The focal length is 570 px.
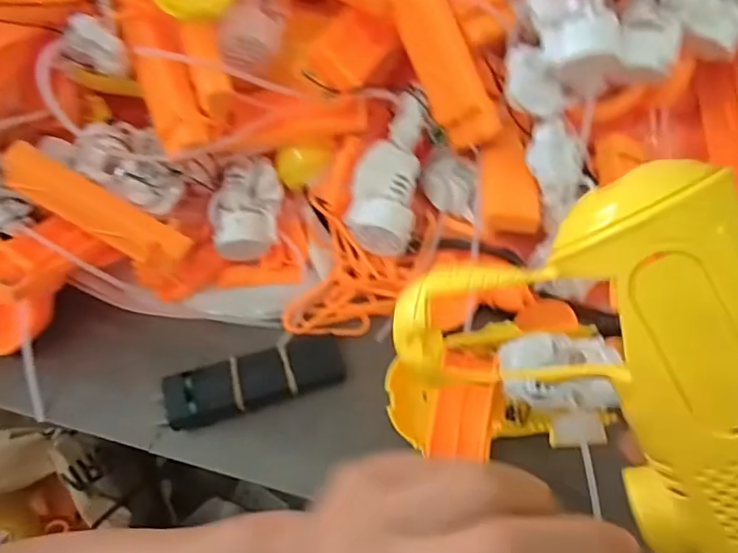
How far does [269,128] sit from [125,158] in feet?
0.315

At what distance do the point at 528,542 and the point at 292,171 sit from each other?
314mm

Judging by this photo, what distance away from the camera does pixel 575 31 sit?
1.017 ft

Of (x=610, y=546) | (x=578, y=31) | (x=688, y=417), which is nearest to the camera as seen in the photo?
(x=610, y=546)

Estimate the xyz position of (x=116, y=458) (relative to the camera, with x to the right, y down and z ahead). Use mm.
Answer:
(-224, 161, 505)

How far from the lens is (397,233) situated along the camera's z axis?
13.85 inches

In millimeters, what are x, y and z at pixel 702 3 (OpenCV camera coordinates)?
(180, -147, 306)

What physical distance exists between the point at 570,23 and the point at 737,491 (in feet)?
0.824

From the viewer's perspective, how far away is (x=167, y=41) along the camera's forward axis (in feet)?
1.165

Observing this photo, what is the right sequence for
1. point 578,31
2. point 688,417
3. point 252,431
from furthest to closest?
point 252,431 → point 578,31 → point 688,417

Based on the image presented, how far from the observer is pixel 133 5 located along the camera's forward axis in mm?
324

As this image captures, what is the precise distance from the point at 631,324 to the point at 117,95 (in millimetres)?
409

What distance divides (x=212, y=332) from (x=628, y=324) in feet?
1.020

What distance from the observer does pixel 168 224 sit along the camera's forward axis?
35.4 centimetres

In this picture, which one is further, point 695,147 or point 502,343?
point 695,147

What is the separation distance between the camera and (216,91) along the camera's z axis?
1.106 ft

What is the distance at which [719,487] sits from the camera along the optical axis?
157 millimetres

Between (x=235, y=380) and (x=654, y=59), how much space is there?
0.306 meters

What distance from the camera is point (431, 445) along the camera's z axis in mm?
327

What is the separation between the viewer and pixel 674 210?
0.151 metres

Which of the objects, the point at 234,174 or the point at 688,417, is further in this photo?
the point at 234,174

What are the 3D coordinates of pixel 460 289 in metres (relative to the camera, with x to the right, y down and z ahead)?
(0.059, 0.009, 0.361)
